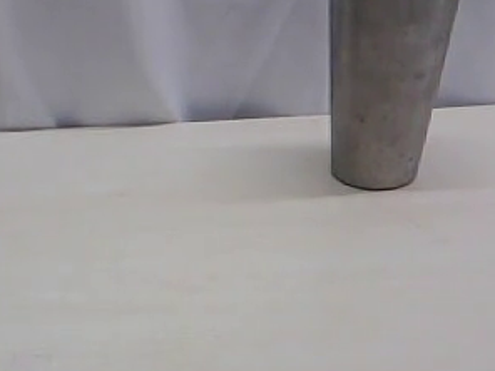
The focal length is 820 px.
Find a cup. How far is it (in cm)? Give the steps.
Location: (392, 62)
Opposite edges: (328, 67), (443, 67)
Span in pixels = 443 - 328 = 115 px
Physical span ≈ 7.2 cm
Distance = focal length · physical span / span in pixels = 820 · 7.2 / 115 = 51.3 cm
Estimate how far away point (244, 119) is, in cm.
67.4
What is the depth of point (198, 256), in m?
0.492
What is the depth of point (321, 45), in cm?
65.0
